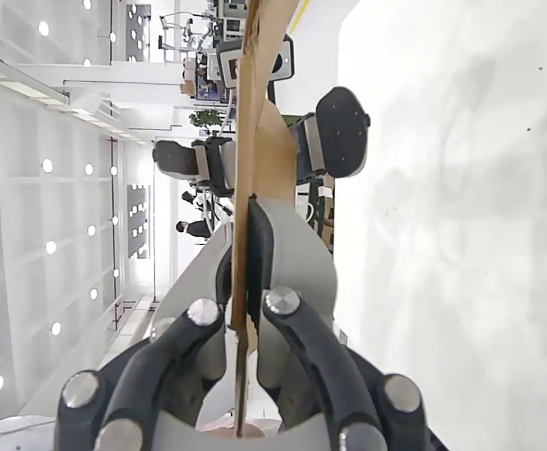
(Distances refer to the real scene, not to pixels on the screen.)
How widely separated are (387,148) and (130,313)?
7.079 m

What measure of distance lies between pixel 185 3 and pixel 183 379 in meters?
7.168

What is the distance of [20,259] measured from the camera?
4.375 meters

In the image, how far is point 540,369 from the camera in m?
0.247

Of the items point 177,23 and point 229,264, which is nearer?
point 229,264

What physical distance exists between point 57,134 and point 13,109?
1.025m

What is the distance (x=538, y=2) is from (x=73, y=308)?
6.736m

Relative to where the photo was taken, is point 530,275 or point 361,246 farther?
point 361,246

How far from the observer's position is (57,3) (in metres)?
4.932

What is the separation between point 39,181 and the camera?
4853mm

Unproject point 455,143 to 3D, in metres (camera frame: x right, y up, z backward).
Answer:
(0.186, 0.083, -0.333)

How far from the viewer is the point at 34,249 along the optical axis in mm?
4656

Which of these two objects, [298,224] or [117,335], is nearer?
[298,224]

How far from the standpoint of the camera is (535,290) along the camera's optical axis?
0.252 meters

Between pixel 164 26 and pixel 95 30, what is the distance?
4.795ft

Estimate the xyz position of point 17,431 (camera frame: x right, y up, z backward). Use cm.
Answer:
(-33.4, -27.0, -38.2)

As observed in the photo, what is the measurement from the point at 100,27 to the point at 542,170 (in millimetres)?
7942

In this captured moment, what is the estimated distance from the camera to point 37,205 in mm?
4793

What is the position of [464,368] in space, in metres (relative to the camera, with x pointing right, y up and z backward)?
(0.195, -0.147, -0.331)

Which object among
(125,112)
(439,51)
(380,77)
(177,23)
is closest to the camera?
(439,51)

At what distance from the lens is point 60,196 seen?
5355 mm

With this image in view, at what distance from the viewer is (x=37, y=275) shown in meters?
4.705

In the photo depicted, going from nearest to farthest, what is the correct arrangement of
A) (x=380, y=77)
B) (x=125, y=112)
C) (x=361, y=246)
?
(x=380, y=77), (x=361, y=246), (x=125, y=112)
